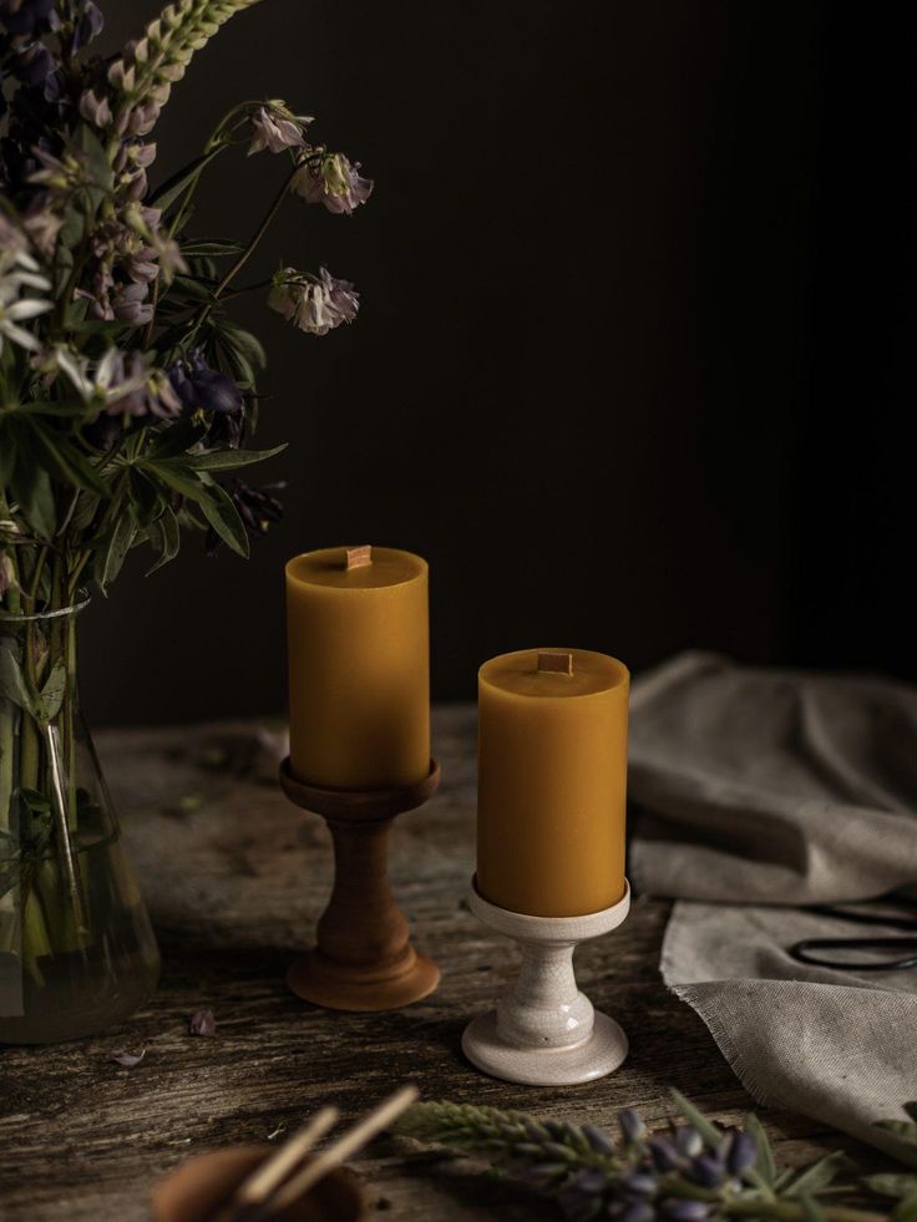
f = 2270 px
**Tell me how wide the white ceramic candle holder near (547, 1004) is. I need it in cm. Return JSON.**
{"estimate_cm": 7.8}

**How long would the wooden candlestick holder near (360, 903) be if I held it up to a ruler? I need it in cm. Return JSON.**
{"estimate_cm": 10.8}

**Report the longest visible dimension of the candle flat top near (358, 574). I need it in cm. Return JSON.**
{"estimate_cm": 6.7}

